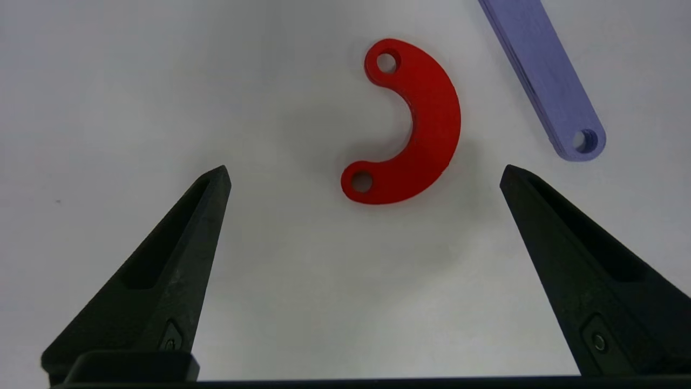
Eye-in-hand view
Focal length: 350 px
Question: Who is nearer to the camera, point (156, 367) or point (217, 323)?
Answer: point (156, 367)

Question: If you measured straight from point (226, 273) to point (217, 323) with a ruler, what would you get (meters)?
Answer: 0.025

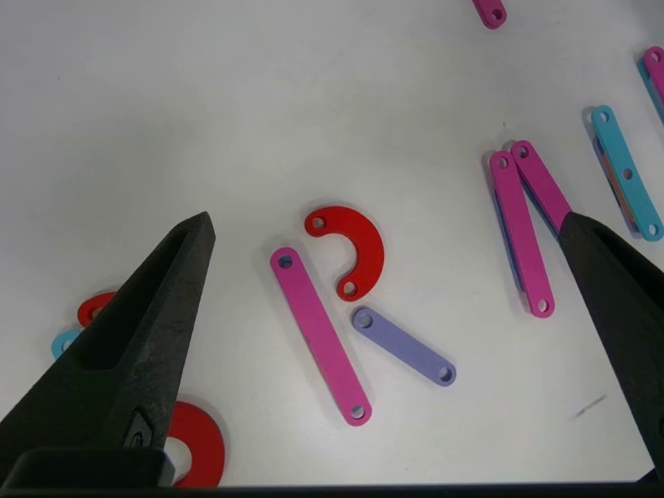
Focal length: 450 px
Question: Who is nearer to the camera, point (494, 324) or point (176, 425)?
Answer: point (176, 425)

Question: If you measured straight from point (494, 324) to point (142, 86) with a ruler, what would you get (meters)?
Answer: 0.301

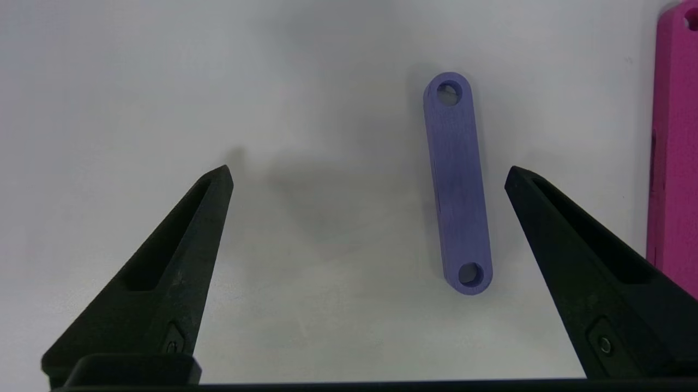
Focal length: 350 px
Question: If you measured straight from point (154, 165) to point (89, 63) with a ruler, what would you get (meters)?
Answer: 0.050

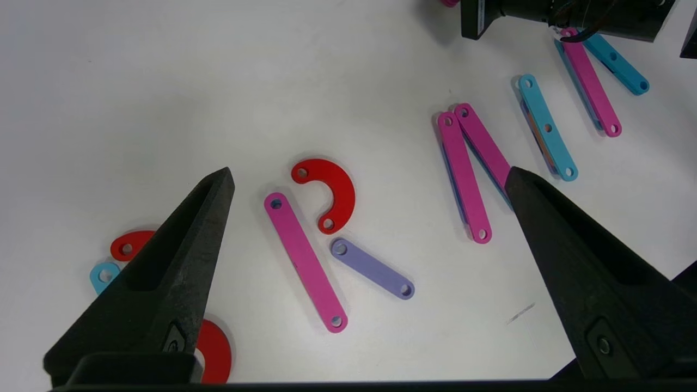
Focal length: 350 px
Question: If you measured straight from point (426, 307) to point (688, 241) with a ruler, what would you get (meters)?
Answer: 0.330

